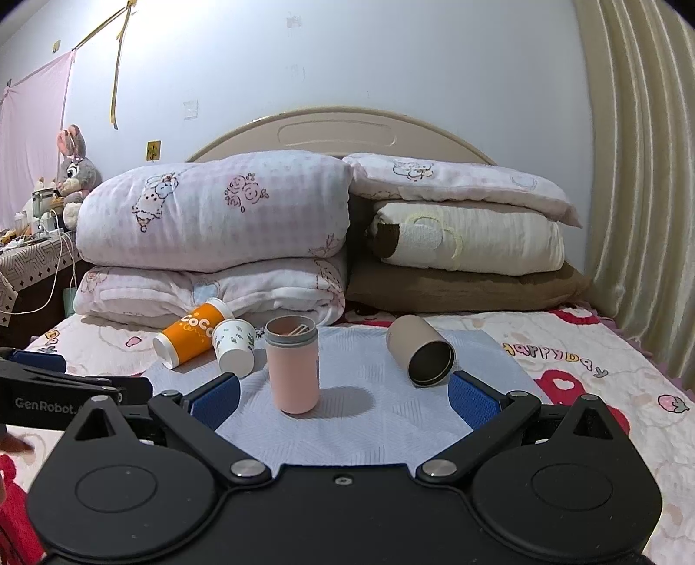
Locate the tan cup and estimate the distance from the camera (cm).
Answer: (419, 350), 41.1 centimetres
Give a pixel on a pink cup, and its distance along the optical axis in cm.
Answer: (293, 365), 34.8 centimetres
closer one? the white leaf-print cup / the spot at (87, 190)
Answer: the white leaf-print cup
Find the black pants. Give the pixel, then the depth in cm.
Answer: not in frame
